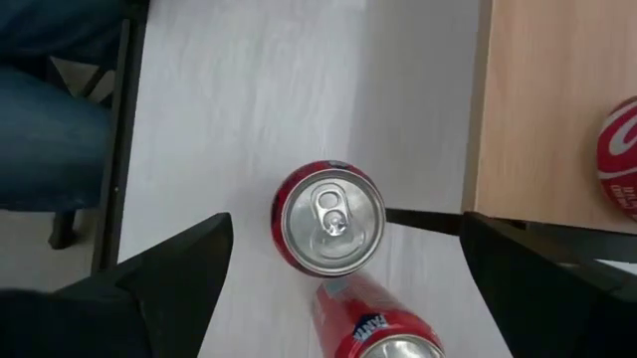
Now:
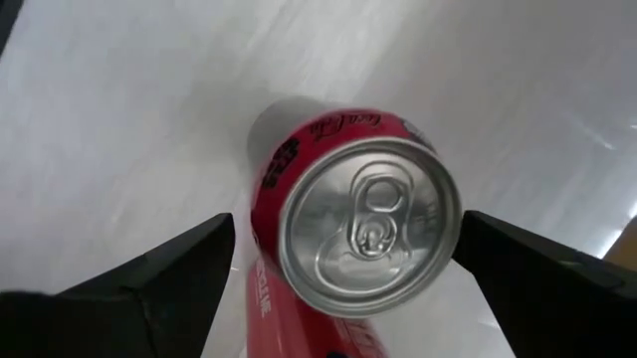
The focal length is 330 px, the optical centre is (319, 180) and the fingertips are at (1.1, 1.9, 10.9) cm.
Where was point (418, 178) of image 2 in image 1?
[350, 186]
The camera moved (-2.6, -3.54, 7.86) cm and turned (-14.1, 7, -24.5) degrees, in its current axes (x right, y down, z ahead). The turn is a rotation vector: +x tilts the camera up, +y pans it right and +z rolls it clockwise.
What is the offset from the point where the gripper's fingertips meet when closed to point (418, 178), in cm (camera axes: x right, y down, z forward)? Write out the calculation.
Match in image 1: (350, 186)
Lens distortion: small
Corrected for the turn = (350, 186) rotated by (14.1, -7, 24.5) degrees = (323, 110)
Shift in x = 323 − 418 = -95 px
Pixels from centre = 323 − 319 = 4 px
Depth = (focal length × move right − pixels from centre × move ahead) ÷ shift = (330 × (-2.6) − 4 × 7.86) ÷ (-95) = (-858 − 31.44) ÷ (-95) = -889.44 ÷ (-95) = 9.4 cm
Right of the camera = (x − centre x) × depth ÷ focal length = (418 − 319) × 9.4 ÷ 330 = 2.8 cm
Down from the camera = (y − centre y) × depth ÷ focal length = (178 − 180) × 9.4 ÷ 330 = -0.1 cm
From the fingertips = (right, down, depth) − fingertips = (2.8, -0.1, 9.4) − (1.1, 1.9, 10.9) = (1.7, -2.0, -1.5) cm
Between the fingers? no
